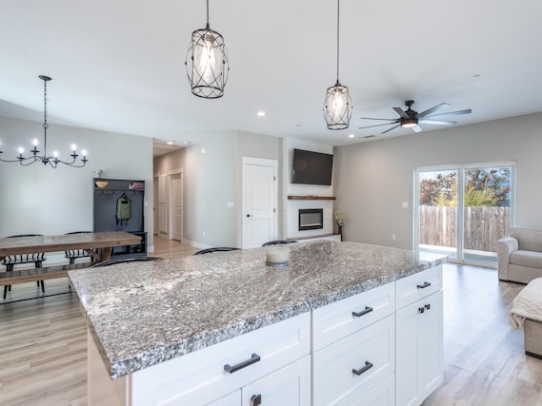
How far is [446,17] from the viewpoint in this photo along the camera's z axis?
2261 mm

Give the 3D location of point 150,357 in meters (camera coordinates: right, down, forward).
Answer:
(-0.29, 0.38, 0.73)

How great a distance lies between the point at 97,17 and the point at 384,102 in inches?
141

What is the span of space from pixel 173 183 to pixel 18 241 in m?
5.52

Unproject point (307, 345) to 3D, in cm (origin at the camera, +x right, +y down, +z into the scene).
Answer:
(14, 54, 109)

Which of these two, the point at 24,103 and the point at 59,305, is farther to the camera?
the point at 24,103

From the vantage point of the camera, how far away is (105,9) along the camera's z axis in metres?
2.24

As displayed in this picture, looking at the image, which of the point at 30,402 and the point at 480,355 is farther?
the point at 480,355

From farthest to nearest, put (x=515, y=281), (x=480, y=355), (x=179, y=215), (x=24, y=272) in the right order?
1. (x=179, y=215)
2. (x=515, y=281)
3. (x=24, y=272)
4. (x=480, y=355)

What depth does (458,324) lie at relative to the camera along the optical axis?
2913mm

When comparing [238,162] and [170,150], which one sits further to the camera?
[170,150]

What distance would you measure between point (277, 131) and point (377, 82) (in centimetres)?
300

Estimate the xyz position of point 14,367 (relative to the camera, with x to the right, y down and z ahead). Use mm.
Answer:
(-1949, 1257, 2312)

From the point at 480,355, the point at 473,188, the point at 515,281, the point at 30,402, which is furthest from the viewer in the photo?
the point at 473,188

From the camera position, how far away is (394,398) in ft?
4.89

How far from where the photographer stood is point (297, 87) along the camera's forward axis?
3728 mm

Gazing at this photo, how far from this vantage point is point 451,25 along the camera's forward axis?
2358 mm

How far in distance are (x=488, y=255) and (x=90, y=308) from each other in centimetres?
646

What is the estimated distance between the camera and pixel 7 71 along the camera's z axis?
11.1ft

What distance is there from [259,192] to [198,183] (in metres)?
1.85

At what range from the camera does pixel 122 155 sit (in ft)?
21.3

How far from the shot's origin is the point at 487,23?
7.63 ft

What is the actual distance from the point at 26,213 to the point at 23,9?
14.7 feet
